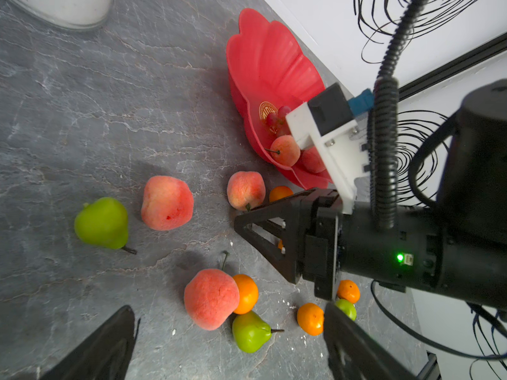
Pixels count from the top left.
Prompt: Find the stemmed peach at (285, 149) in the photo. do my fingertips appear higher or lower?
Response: Lower

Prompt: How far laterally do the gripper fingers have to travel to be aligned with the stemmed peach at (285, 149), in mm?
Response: 77 mm right

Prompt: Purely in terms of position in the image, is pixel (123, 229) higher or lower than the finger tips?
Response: Higher

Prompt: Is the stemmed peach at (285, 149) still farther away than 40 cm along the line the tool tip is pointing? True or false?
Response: False

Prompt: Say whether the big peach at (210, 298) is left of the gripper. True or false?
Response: True

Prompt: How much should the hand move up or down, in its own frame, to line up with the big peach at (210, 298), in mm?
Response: 50 mm down

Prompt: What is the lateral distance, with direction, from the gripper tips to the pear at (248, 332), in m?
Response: 0.018 m right

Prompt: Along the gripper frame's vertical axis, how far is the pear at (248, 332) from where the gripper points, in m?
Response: 0.099 m down

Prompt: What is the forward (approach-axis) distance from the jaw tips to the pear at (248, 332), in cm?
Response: Approximately 5.5 cm

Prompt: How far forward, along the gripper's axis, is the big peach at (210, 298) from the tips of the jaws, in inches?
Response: Approximately 1.9 in

